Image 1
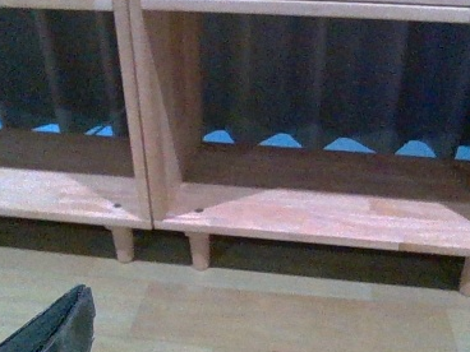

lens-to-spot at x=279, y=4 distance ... 51.8 cm
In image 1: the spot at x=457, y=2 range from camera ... 55.7 cm
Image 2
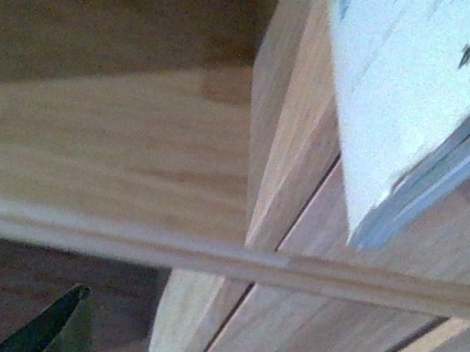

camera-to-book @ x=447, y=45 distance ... 10.7 cm
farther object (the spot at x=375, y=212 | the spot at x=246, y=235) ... the spot at x=246, y=235
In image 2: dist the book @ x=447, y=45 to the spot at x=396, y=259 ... 20.6 cm
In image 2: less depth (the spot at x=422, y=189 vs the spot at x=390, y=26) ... the spot at x=422, y=189
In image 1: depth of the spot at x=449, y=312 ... 79.9 cm
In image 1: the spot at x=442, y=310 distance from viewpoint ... 80.2 cm
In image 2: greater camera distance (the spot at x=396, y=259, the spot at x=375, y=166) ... the spot at x=396, y=259
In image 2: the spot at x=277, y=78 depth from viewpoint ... 31.1 cm
